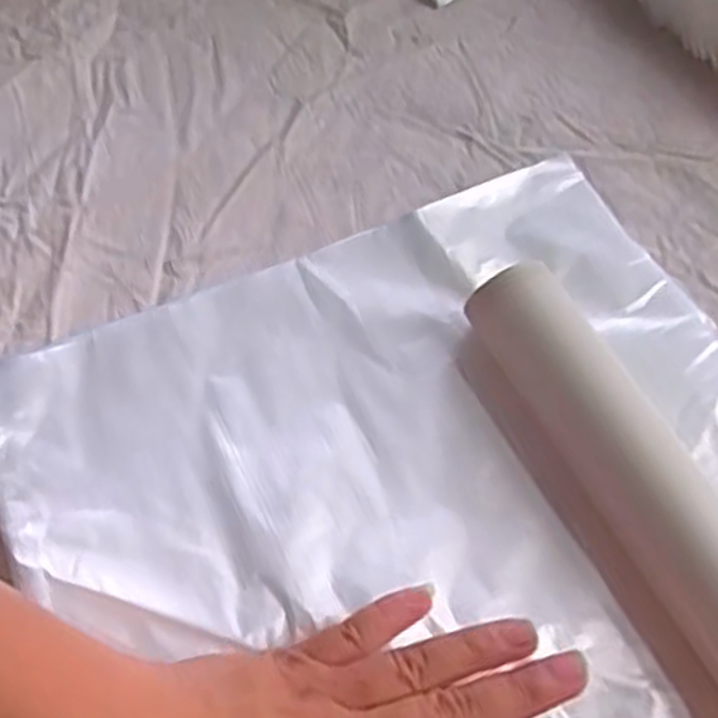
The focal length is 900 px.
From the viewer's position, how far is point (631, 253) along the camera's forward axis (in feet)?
1.447

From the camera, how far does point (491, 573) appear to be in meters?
0.369

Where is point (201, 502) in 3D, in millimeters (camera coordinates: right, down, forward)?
(-64, 57, 364)

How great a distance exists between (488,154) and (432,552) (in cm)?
21.9

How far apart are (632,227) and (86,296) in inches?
10.55

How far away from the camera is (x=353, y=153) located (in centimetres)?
46.8

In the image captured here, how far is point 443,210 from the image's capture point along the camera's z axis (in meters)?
0.437

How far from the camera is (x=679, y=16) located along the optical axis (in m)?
0.532

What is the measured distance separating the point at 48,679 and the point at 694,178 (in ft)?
1.266

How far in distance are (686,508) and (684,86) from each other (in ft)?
0.831

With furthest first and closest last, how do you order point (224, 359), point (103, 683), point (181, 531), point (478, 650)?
point (224, 359) > point (181, 531) > point (478, 650) > point (103, 683)

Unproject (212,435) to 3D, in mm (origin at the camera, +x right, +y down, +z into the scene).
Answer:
(-62, 31, 379)

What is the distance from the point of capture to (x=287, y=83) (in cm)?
48.7

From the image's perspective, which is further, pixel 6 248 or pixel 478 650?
pixel 6 248

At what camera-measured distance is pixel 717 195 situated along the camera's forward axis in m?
0.484

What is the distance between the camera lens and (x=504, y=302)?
15.50 inches

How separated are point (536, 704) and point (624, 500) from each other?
0.102 metres

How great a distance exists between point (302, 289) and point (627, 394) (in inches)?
5.50

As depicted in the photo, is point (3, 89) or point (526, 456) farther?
point (3, 89)

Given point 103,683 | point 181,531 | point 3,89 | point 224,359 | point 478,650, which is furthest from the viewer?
point 3,89

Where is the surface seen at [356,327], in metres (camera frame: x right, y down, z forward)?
(-0.003, -0.015, 0.415)

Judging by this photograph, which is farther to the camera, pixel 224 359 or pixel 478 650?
pixel 224 359

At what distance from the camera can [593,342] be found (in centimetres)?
38.8
